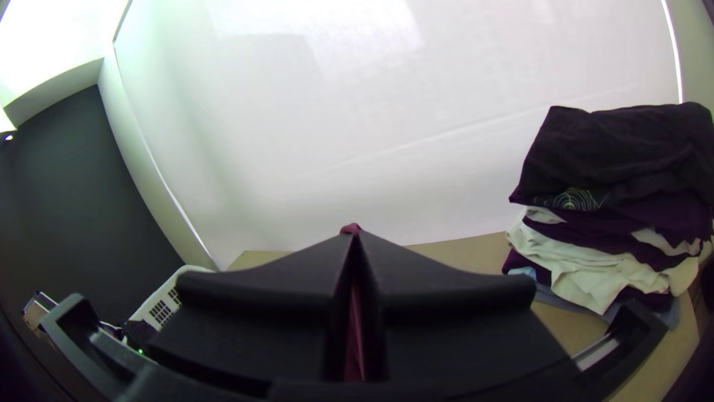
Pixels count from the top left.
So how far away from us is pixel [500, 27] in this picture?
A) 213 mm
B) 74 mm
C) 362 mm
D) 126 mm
C)
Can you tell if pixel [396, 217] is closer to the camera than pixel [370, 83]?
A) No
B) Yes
A)
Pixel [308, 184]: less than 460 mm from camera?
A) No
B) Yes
A)
